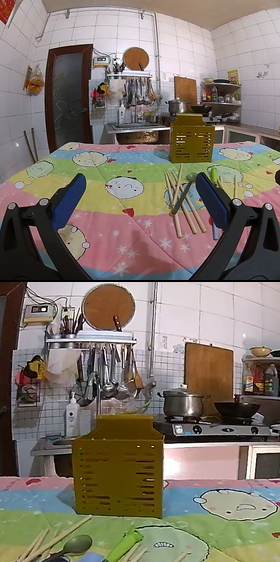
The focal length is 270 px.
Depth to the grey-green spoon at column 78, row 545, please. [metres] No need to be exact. around 0.3 m
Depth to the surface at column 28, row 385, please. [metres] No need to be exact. around 1.6 m
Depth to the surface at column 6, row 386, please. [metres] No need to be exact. around 1.6 m
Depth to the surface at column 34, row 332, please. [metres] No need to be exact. around 1.7 m
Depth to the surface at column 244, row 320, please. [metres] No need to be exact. around 2.1 m
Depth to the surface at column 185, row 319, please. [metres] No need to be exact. around 2.0 m
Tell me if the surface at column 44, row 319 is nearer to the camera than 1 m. no
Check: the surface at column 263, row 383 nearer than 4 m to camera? yes
